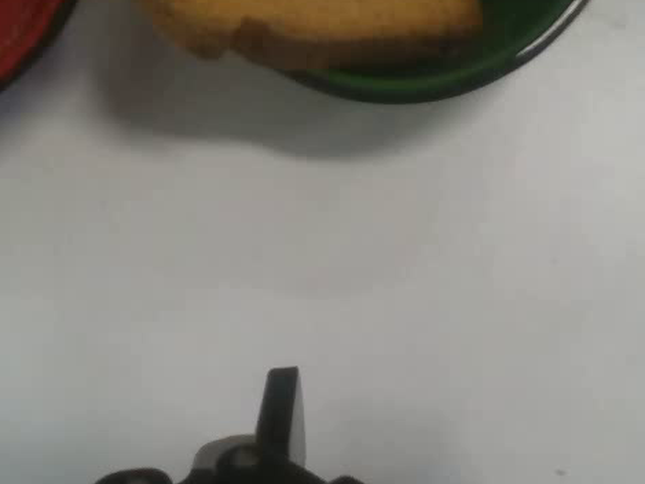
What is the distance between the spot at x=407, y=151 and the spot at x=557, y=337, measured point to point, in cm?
Roughly 9.4 centimetres.
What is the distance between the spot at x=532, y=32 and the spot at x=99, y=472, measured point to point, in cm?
Roughly 22.9 centimetres.
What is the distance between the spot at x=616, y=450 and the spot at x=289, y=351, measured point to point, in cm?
Roughly 13.3 centimetres.
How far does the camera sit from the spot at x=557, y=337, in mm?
Roughly 327 millimetres.
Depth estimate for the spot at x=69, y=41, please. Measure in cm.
Roughly 34.0 centimetres.
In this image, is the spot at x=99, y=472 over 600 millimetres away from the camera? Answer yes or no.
No.
